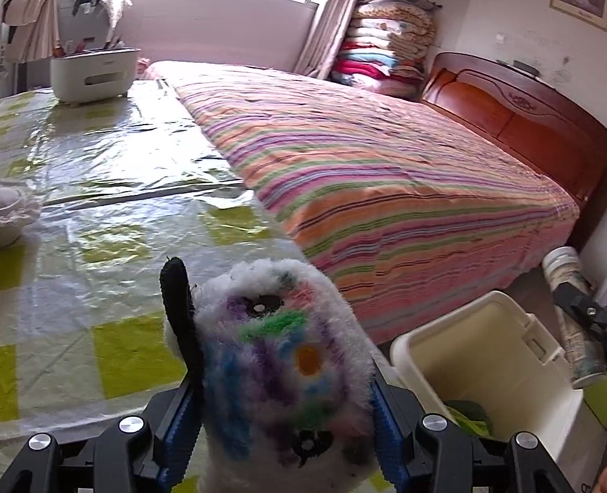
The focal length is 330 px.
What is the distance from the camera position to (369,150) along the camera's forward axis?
0.59m

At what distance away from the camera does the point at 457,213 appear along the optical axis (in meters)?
0.57

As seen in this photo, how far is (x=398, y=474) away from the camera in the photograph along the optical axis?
0.06 meters

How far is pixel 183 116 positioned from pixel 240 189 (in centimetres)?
30.3

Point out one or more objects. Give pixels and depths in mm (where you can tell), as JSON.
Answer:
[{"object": "fluffy toy", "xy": [277, 385], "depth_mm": 89}, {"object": "cup", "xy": [2, 219]}, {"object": "bin", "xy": [486, 358], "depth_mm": 330}, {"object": "counter", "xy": [16, 369], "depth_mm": 126}]

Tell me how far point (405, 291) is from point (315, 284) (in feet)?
1.69

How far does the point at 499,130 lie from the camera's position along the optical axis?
5.980 ft

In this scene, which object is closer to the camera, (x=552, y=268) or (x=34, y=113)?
(x=552, y=268)

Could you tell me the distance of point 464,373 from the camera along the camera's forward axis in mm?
347

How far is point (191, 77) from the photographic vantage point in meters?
0.93

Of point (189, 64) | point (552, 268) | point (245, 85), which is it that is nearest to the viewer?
point (552, 268)

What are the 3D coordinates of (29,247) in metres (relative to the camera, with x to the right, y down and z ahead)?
(-0.228, -0.005, 0.204)

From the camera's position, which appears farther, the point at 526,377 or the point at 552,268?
the point at 526,377

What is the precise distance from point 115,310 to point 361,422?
172 mm

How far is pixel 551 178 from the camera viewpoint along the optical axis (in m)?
1.54

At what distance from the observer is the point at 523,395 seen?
28.3 cm

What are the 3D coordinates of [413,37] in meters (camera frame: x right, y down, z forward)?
(0.918, -1.731, 2.184)

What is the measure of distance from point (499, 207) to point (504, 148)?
147.6cm
